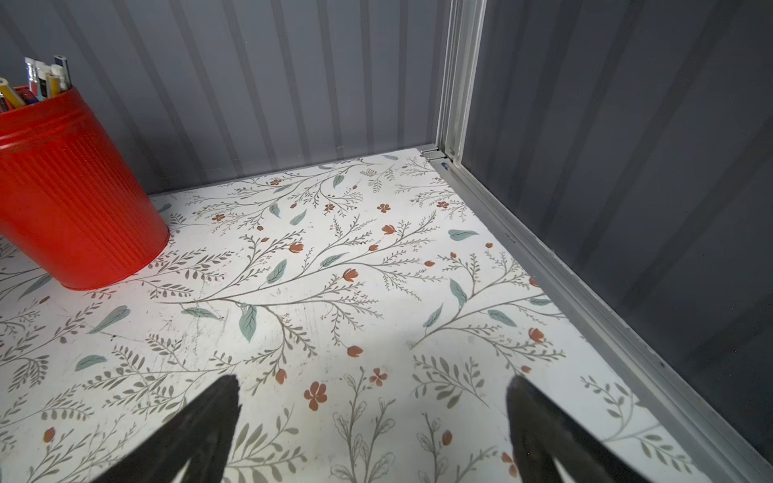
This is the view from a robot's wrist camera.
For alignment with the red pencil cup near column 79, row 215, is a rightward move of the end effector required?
no

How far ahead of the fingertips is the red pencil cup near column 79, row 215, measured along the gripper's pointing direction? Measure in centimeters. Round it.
16 centimeters forward.

